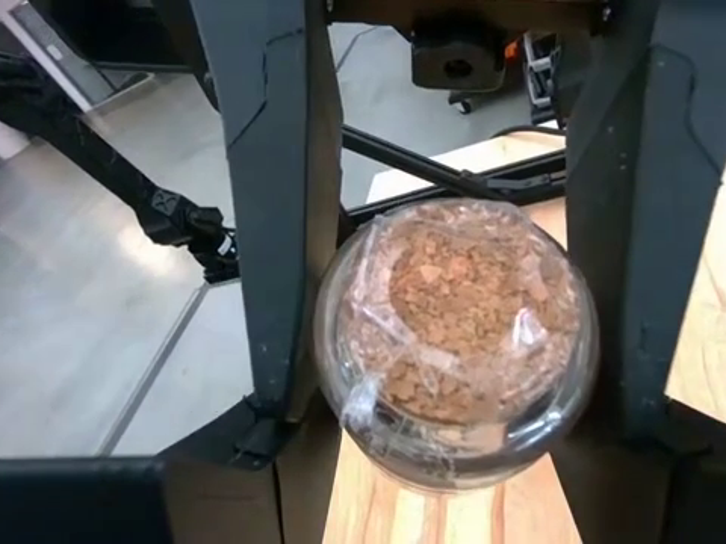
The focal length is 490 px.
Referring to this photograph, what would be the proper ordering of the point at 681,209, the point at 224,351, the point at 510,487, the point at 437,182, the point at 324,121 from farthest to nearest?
the point at 224,351 > the point at 437,182 > the point at 510,487 > the point at 324,121 > the point at 681,209

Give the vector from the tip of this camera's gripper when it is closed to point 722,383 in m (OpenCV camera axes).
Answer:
(0.258, 0.066, 0.247)

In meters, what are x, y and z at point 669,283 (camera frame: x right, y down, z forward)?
(0.039, 0.001, 0.060)

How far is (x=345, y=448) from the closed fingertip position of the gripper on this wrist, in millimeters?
411

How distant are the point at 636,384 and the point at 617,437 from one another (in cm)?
1.2

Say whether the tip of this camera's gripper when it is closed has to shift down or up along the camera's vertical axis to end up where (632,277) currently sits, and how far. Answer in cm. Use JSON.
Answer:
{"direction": "up", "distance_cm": 1.9}

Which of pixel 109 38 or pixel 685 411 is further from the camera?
pixel 109 38

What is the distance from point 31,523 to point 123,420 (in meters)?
2.411

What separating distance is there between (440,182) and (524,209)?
0.111 meters

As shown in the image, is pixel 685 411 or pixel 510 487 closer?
pixel 685 411

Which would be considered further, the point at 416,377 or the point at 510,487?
the point at 510,487

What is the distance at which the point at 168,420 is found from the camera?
199.5 cm

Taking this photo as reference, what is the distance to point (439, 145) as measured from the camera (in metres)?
2.562

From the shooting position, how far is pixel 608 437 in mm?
71

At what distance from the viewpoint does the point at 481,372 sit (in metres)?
0.062

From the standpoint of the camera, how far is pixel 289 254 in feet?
0.214

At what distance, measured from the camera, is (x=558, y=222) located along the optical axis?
1.854 feet

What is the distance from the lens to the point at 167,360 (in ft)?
7.662

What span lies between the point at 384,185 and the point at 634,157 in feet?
2.499

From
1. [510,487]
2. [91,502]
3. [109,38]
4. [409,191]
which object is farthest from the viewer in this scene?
[409,191]

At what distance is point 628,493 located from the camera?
0.066m

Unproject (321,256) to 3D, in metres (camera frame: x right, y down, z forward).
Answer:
(-0.006, -0.002, 0.075)

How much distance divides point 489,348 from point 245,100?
4.7 centimetres

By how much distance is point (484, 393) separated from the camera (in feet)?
0.202

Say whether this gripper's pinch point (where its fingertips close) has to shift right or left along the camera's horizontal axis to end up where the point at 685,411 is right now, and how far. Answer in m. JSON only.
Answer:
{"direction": "right", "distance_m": 0.031}

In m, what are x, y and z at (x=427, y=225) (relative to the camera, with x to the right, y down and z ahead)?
(0.009, -0.007, 0.070)
